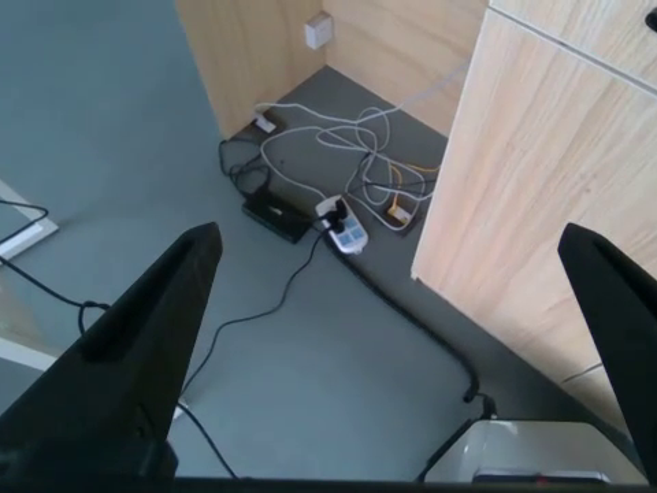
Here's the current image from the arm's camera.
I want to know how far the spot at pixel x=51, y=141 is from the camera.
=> approx. 1356 mm
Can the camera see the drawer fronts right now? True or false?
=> true
